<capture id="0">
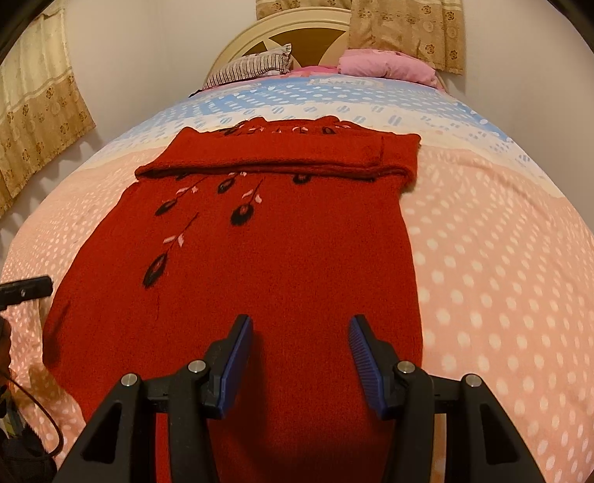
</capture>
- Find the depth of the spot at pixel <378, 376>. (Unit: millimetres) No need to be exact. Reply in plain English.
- The spot at pixel <378, 376> lies at roughly 67 mm from the camera.
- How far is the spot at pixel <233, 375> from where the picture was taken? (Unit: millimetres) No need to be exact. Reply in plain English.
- From the lens, the spot at pixel <233, 375> is about 73 mm away.
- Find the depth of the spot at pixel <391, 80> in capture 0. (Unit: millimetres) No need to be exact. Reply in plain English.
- The range from the camera to the spot at pixel <391, 80> in capture 0 is 921 mm.
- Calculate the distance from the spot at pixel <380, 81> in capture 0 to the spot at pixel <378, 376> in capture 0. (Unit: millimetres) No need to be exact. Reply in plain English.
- distance from the spot at pixel <380, 81> in capture 0 to the spot at pixel <378, 376> in capture 0 is roughly 1160 mm
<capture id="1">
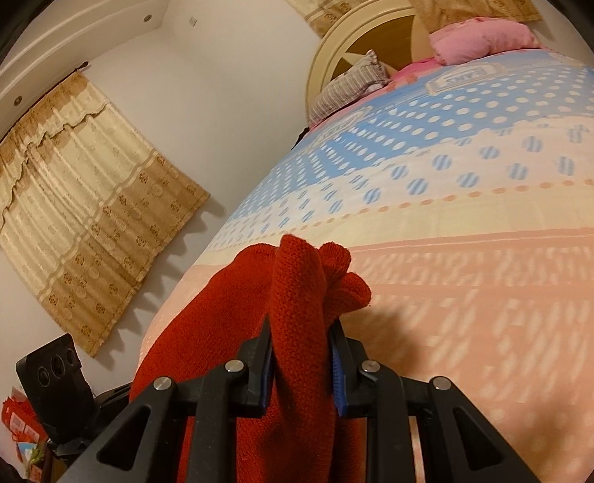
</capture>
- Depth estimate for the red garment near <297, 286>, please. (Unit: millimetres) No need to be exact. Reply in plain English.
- From the lens, the red garment near <297, 286> is about 99 mm away.
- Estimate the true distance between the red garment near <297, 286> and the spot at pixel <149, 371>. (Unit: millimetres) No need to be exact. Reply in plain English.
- Straight-line distance, the red garment near <297, 286> to the spot at pixel <149, 371>: 158 mm.
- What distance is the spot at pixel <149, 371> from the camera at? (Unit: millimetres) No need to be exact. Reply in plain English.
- From where the picture was taken, the spot at pixel <149, 371> is about 147 mm away.
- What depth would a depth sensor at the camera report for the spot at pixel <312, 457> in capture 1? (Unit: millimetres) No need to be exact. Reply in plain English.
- The spot at pixel <312, 457> in capture 1 is at a depth of 74 mm.
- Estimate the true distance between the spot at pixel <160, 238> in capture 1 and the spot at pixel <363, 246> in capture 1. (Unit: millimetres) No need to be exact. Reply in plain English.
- The estimated distance from the spot at pixel <363, 246> in capture 1 to the spot at pixel <160, 238> in capture 1 is 1566 mm.
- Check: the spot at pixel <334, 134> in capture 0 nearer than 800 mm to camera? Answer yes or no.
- Yes
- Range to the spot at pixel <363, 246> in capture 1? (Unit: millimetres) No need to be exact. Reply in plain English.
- The spot at pixel <363, 246> in capture 1 lies at roughly 281 mm from the camera.
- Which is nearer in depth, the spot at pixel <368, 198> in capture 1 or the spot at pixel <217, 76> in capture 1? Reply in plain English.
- Between the spot at pixel <368, 198> in capture 1 and the spot at pixel <217, 76> in capture 1, the one that comes first in depth is the spot at pixel <368, 198> in capture 1.
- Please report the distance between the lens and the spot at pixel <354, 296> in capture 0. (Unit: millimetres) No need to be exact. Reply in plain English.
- Judging by eye, the spot at pixel <354, 296> in capture 0 is 131 mm from the camera.
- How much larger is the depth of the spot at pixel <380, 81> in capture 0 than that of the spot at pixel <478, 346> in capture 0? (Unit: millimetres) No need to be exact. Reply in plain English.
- Measured from the camera, the spot at pixel <380, 81> in capture 0 sits behind the spot at pixel <478, 346> in capture 0 by 758 mm.
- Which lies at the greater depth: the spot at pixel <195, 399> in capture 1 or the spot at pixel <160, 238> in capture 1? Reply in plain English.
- Depth comparison of the spot at pixel <195, 399> in capture 1 and the spot at pixel <160, 238> in capture 1: the farther is the spot at pixel <160, 238> in capture 1.
